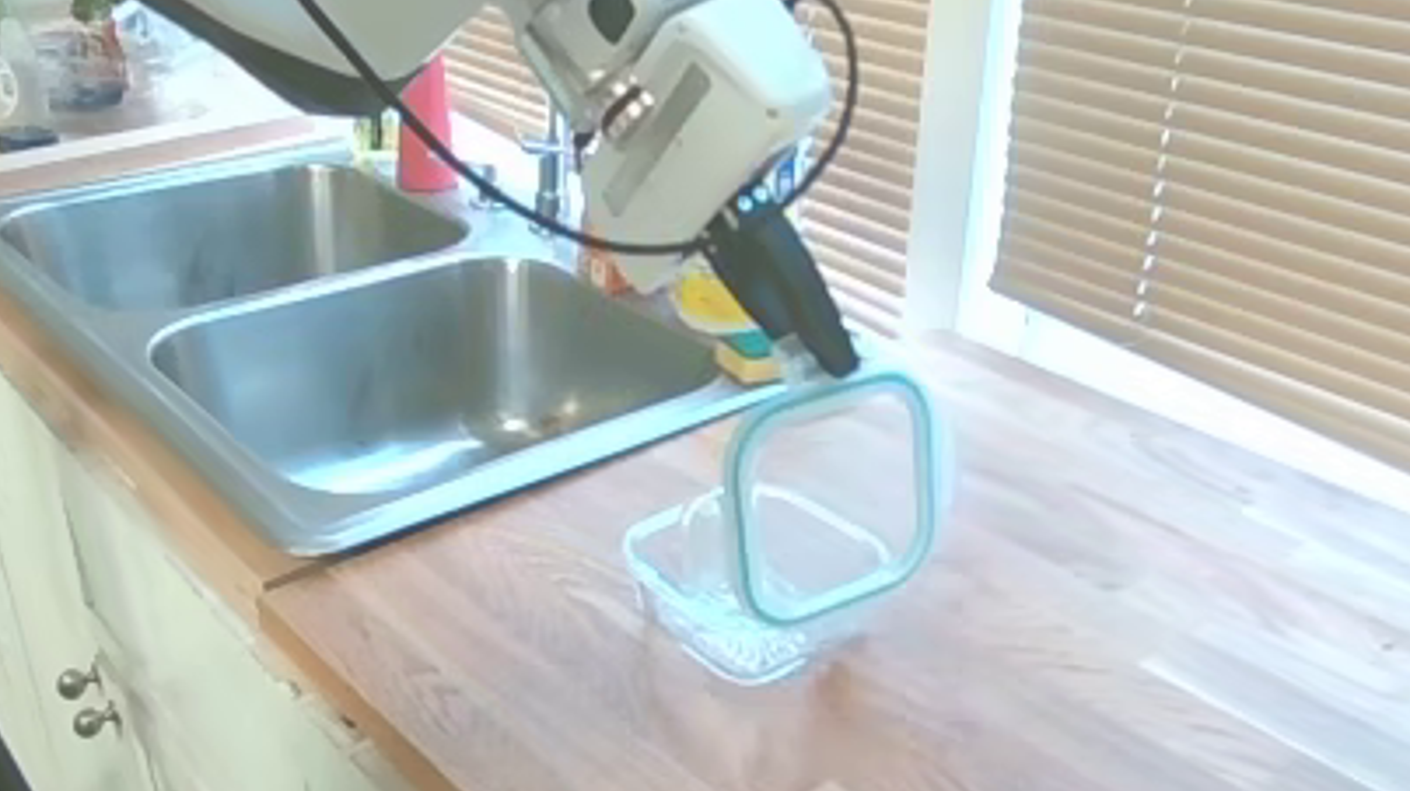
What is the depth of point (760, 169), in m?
0.673
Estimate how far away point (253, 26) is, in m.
0.591
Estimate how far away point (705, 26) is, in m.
0.600
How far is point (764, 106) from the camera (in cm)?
60.1
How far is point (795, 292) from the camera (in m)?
0.675
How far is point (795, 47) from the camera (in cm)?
60.8
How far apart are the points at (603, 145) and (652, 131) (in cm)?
4.6
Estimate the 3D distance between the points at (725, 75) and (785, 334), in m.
0.136
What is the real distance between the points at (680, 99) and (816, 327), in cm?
12.6
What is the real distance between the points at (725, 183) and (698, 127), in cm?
2.9
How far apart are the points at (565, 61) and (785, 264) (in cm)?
14.3
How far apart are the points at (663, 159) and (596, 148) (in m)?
0.059
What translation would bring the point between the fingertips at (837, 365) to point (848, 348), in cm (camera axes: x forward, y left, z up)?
-0.6, -0.5, 0.8
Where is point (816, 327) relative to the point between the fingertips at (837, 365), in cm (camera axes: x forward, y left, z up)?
-1.3, 1.2, 1.8
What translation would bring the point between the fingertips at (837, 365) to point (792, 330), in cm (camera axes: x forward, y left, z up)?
-0.2, 2.3, 1.7
